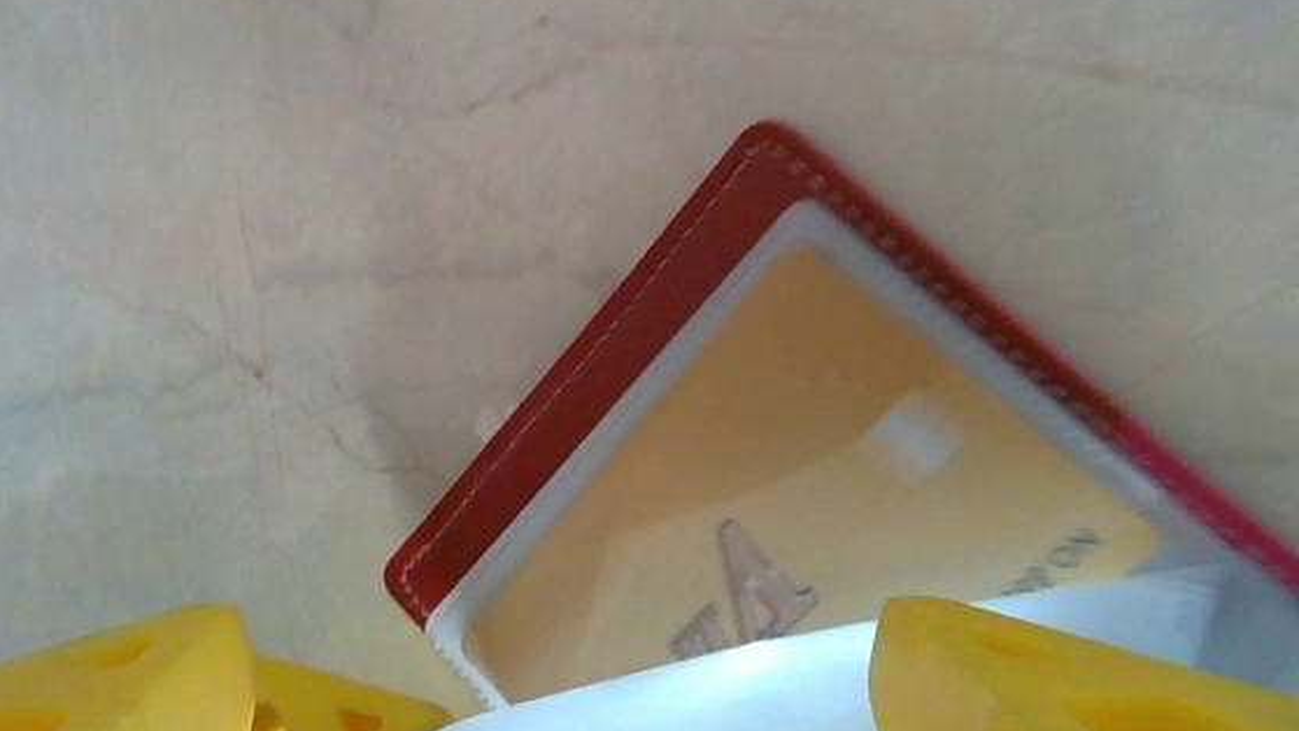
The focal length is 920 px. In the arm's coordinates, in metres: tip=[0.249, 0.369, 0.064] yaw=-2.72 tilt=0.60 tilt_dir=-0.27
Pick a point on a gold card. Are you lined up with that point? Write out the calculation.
Gold card: pixel (825, 471)
Spot straight below the gripper: (712, 510)
Error right in the picture ≈ 0.016 m
Error up in the picture ≈ 0.008 m
Picture right, in the arm's axes = (cos(yaw), sin(yaw)) = (cos(-2.72), sin(-2.72)) = (-0.912, -0.409)
Picture up, in the arm's axes = (-sin(yaw), cos(yaw)) = (0.409, -0.912)
Move = error right × picture right + error up × picture up = 0.016 × (-0.912, -0.409) + 0.008 × (0.409, -0.912) = (-0.011, -0.014) m
Goal = tip + move = (0.249, 0.369) + (-0.011, -0.014) = (0.238, 0.355) m
Distance to move = √((-0.011)² + (-0.014)²) = 0.018 m
Lined up (within 0.02 m)? 0.018 < 0.02, so yes
